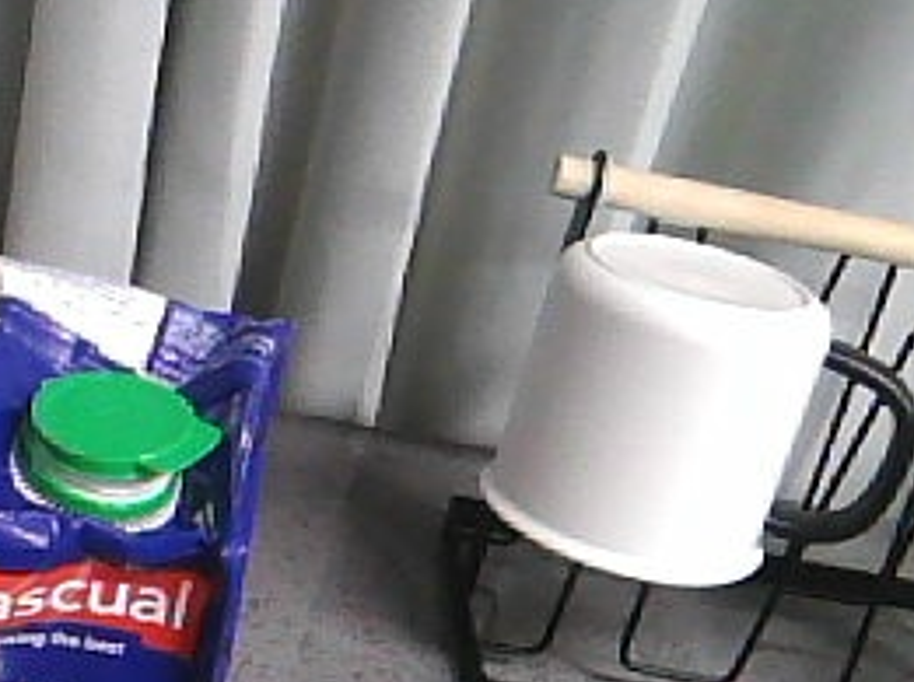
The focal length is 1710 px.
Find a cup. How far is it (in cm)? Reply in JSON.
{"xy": [677, 358], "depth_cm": 51.3}
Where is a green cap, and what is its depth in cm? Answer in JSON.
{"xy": [106, 445], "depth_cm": 30.6}
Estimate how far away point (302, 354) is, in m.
0.767
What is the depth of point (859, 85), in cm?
69.6
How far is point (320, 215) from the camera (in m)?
0.739
